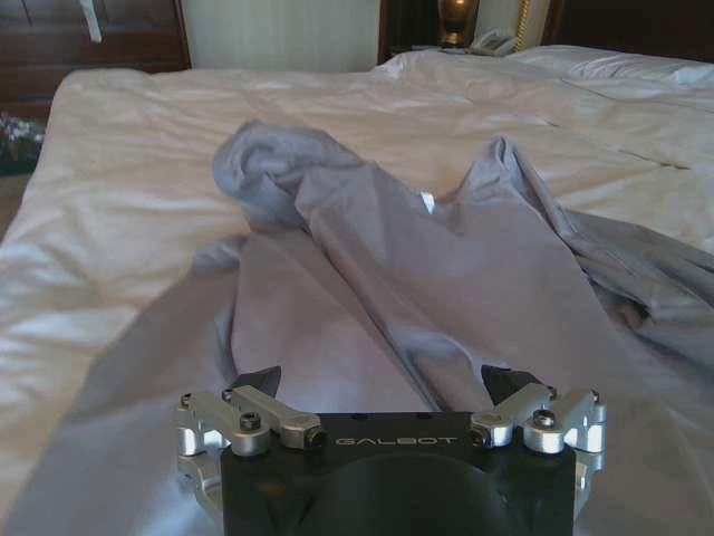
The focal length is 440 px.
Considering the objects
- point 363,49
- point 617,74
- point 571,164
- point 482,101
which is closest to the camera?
point 571,164

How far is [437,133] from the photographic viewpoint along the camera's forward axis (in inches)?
36.48

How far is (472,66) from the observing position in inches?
56.29

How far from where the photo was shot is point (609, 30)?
1883 mm

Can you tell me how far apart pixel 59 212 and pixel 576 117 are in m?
1.015

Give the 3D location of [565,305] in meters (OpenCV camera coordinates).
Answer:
(0.196, 0.030, 0.417)

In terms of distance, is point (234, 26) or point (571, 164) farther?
point (234, 26)

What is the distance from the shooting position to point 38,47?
2344 mm

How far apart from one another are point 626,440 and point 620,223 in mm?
318

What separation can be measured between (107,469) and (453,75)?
146.0cm

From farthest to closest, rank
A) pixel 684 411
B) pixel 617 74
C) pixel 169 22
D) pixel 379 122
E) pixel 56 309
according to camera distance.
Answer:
pixel 169 22 → pixel 617 74 → pixel 379 122 → pixel 56 309 → pixel 684 411

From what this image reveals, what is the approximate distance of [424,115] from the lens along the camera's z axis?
3.547 ft

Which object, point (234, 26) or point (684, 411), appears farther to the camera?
point (234, 26)

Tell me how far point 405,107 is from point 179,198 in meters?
0.772

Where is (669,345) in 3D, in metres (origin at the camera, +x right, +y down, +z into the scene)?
(0.272, 0.063, 0.381)

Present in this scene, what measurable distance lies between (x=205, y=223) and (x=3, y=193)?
2241 millimetres

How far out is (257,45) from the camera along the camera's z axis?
326.7cm

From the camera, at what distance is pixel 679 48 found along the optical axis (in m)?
1.662

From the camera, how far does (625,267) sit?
0.446m

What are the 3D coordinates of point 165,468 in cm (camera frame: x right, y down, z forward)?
(-9.8, 9.9, 22.2)

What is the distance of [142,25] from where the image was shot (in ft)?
8.193

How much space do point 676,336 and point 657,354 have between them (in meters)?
0.022

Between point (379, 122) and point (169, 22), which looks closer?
point (379, 122)
